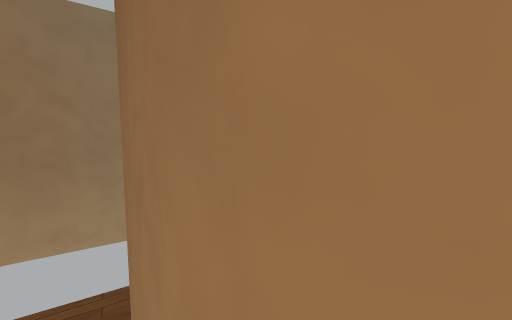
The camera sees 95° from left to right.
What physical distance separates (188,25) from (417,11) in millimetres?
274

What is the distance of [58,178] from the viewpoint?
2.97 metres

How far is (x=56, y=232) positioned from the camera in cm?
297.4

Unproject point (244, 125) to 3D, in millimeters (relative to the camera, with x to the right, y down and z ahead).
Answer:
(-9, -27, 185)

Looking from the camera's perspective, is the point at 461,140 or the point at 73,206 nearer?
the point at 461,140

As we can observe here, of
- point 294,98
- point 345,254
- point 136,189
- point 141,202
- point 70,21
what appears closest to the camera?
point 345,254

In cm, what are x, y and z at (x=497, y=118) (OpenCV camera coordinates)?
(6.8, -1.2, 6.6)

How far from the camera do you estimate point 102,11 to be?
316.1 cm

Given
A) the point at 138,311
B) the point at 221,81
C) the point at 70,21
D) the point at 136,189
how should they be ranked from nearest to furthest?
1. the point at 221,81
2. the point at 136,189
3. the point at 138,311
4. the point at 70,21

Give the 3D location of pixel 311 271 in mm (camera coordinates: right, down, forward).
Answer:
(31, 62, 131)

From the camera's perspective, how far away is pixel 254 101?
17.1 centimetres

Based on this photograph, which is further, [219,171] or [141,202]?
[141,202]

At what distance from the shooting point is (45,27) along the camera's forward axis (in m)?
2.86

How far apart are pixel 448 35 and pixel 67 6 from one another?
4.22 metres

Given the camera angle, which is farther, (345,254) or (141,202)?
(141,202)

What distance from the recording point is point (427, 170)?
8.1 centimetres

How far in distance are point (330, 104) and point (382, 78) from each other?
0.086 ft

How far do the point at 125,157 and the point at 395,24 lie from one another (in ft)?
4.90

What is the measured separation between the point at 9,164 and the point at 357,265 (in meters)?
3.91

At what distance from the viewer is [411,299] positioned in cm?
8.7

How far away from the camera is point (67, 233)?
3.03 meters

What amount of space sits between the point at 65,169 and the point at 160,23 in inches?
135.80

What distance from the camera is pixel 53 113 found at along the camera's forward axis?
2924mm
